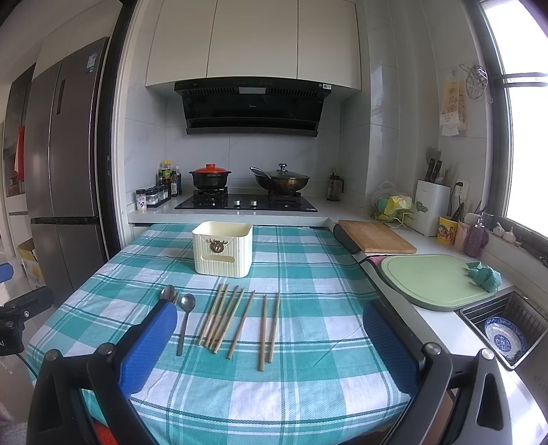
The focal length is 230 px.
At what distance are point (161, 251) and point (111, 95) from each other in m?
0.83

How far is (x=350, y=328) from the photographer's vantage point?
43.7 cm

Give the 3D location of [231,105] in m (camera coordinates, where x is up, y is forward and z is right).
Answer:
(0.746, 1.273, -0.261)

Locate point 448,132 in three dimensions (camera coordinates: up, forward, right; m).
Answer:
(0.450, 0.785, 0.847)

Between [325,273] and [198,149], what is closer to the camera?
[325,273]

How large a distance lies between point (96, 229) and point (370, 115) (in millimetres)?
1611

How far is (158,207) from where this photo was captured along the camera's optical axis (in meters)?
1.15

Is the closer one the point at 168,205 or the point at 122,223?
the point at 122,223

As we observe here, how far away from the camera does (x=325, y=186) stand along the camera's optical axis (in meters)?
1.63

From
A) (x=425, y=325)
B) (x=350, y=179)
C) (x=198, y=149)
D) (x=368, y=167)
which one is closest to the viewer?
(x=425, y=325)

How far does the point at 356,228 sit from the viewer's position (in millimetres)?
871

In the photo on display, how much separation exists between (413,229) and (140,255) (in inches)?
47.40

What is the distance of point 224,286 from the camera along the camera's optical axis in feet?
1.92

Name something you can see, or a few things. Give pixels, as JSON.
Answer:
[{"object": "blue-patterned bowl", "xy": [504, 334]}]

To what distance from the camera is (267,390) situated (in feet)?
0.94

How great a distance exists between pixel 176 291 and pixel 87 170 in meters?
0.92

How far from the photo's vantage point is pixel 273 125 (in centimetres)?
140.8

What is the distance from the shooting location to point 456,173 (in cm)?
79.5
